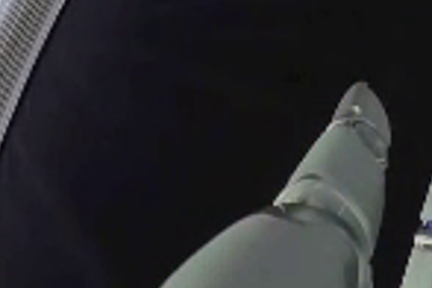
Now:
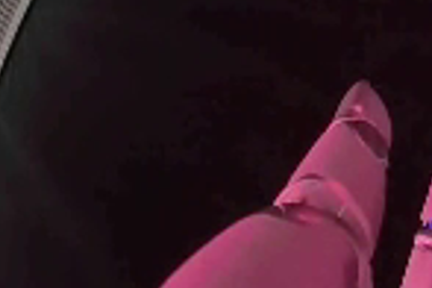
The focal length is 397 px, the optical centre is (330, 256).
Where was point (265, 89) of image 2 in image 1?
[281, 127]
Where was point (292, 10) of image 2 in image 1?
[307, 47]
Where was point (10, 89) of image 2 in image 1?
[28, 115]
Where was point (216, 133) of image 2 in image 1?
[231, 170]
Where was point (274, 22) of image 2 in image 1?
[290, 59]
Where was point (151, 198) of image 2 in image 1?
[166, 232]
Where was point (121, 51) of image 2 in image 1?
[139, 83]
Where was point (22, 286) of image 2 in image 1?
out of view
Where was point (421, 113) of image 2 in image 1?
out of view
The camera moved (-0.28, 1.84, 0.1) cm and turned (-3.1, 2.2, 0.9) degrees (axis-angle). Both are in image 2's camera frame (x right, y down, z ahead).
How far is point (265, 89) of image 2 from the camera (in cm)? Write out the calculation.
Match in image 1: (281, 127)
Lens distortion: too large to triangulate
Depth ≈ 70.4 cm
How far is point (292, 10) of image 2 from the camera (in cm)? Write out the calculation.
Match in image 1: (307, 47)
Lens distortion: too large to triangulate
Depth ≈ 73.5 cm
